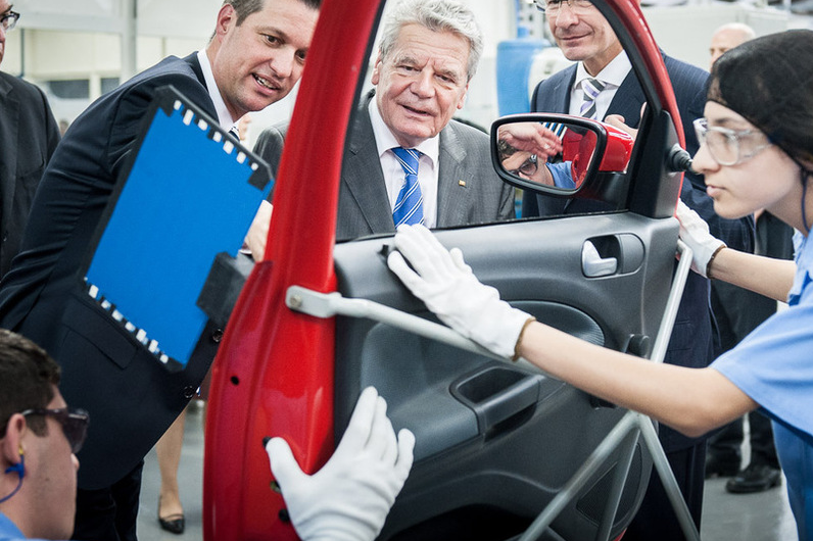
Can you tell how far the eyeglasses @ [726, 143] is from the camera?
Around 2.12 meters
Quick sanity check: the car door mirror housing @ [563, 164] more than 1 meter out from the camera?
Yes
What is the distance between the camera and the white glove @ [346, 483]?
Around 1.87 meters
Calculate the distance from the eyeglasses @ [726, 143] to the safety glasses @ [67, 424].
Around 1.02 meters
